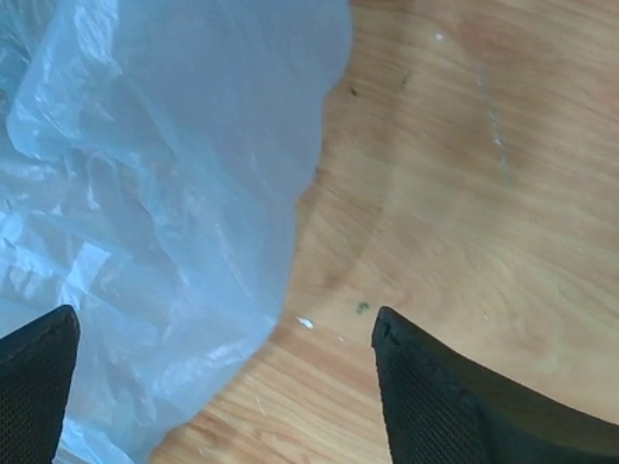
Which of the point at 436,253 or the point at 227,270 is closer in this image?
the point at 227,270

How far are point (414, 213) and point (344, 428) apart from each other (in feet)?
0.327

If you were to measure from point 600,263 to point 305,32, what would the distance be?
12.5cm

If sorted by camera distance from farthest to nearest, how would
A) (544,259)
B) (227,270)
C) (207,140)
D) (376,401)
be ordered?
(376,401) → (544,259) → (227,270) → (207,140)

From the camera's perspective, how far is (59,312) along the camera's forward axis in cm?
13.5

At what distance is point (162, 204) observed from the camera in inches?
7.37

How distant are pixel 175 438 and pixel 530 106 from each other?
0.215 m

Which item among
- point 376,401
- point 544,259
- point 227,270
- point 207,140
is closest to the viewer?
point 207,140

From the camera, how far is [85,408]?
24.0cm

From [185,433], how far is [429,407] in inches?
8.19

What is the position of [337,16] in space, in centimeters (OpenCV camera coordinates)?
(0.8, -6.3, 17.9)

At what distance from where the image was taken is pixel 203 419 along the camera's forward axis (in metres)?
0.279

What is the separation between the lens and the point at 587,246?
211 millimetres

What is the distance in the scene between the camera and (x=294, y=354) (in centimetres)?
25.6

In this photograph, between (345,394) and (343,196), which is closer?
(343,196)

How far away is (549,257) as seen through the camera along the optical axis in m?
0.215

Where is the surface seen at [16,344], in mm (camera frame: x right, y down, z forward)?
(-57, 22, 111)

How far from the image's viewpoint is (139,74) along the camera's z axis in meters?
0.140

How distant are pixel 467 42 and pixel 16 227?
16.4 cm

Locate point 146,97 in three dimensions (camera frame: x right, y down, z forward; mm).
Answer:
(-40, -33, 144)

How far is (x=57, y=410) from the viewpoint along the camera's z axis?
127 millimetres

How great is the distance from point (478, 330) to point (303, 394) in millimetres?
79

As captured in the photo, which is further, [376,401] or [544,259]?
[376,401]
